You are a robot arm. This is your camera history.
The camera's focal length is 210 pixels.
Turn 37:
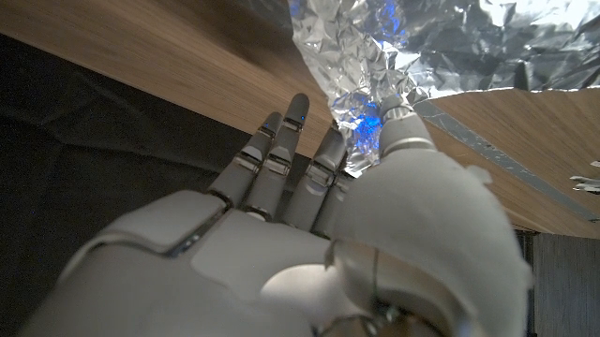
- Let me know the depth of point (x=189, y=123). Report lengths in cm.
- The z-distance from the camera to point (x=189, y=123) is 34.4 centimeters.
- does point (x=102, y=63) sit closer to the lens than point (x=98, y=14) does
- No
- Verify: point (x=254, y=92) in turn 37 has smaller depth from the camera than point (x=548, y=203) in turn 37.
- Yes
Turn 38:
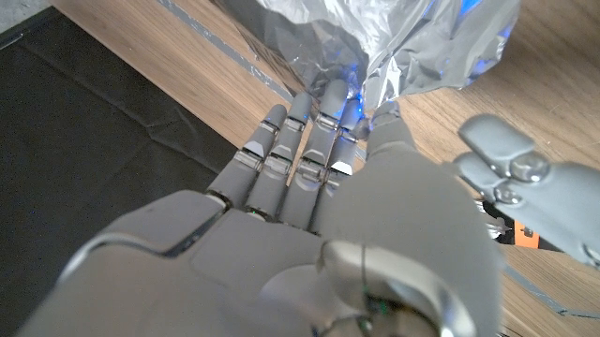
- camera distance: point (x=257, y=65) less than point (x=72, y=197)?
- Yes
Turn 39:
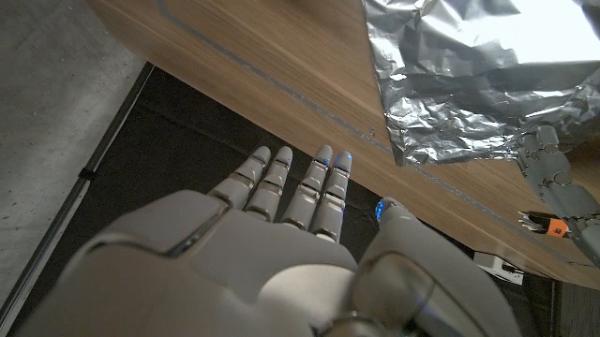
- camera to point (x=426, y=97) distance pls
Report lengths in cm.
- Point (x=426, y=97) appears at a camera distance of 26.8 centimeters.
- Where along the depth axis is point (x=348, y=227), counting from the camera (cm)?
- The depth at point (x=348, y=227) is 65.8 centimeters.
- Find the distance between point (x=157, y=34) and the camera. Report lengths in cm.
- Point (x=157, y=34) is at a depth of 43.3 centimeters.
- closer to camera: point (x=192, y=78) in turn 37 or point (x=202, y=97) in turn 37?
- Between point (x=192, y=78) in turn 37 and point (x=202, y=97) in turn 37, the one that comes first in depth is point (x=192, y=78) in turn 37.
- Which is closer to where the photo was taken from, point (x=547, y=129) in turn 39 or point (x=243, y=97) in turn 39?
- Of point (x=547, y=129) in turn 39 and point (x=243, y=97) in turn 39, the camera is closer to point (x=547, y=129) in turn 39.
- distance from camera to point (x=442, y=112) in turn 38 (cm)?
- The range from the camera to point (x=442, y=112) in turn 38 is 21.4 centimeters.
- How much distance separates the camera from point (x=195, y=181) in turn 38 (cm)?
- The distance between the camera and point (x=195, y=181) in turn 38 comes out to 48.1 centimeters.
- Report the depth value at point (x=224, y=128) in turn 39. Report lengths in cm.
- The camera sees point (x=224, y=128) in turn 39 at a depth of 63.0 centimeters.
